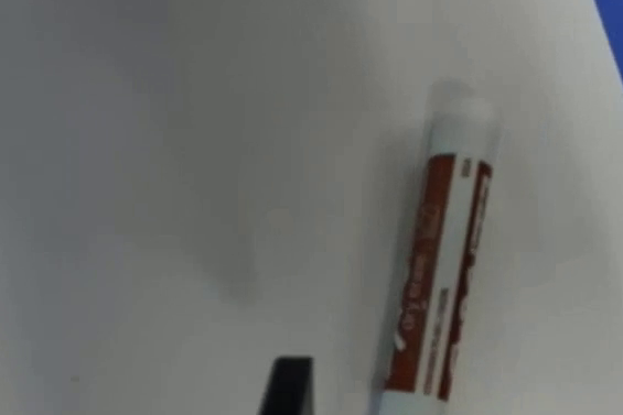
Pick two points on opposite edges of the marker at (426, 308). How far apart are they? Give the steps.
Real size ≈ 1.7 cm
Edge pixels: (401, 304), (464, 315)
Size in the image = √((464 - 401)² + (315 - 304)²) = 64 px
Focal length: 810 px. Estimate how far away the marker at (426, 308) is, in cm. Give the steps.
Depth = focal length · real size / size in the image = 810 · 1.7 / 64 = 21.5 cm
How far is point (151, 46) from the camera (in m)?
0.197
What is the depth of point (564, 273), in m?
0.244
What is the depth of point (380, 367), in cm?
21.4
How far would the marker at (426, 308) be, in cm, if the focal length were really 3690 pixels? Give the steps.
Depth = focal length · real size / size in the image = 3690 · 1.7 / 64 = 98.0 cm
